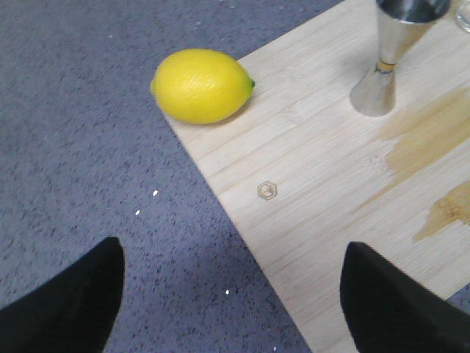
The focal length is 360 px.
**Question:** would 29 centimeters of forward travel leave the gripper short of the tall shiny steel hourglass-shaped jigger at column 405, row 20
(1) Yes
(2) No
**Answer:** (2)

**Question:** I need to point straight at the tall shiny steel hourglass-shaped jigger at column 405, row 20. How much left/right, how much up/down?
(1) left 11.3 centimeters; down 7.4 centimeters
(2) right 11.3 centimeters; down 7.4 centimeters
(3) left 11.3 centimeters; up 7.4 centimeters
(4) right 11.3 centimeters; up 7.4 centimeters
**Answer:** (4)

